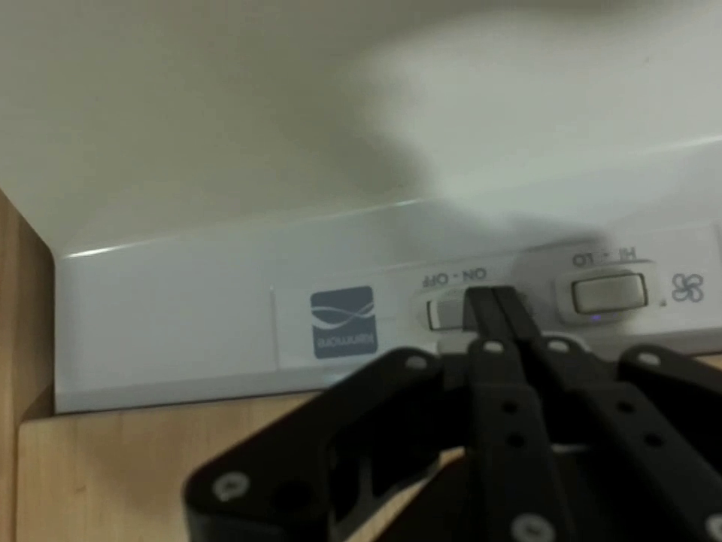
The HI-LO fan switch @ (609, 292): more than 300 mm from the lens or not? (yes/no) No.
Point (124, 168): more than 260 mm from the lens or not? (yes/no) No.
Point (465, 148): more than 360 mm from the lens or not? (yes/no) No.
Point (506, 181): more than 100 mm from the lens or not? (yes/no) Yes.
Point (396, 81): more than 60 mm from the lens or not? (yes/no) Yes.
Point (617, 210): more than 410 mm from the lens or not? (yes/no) No.
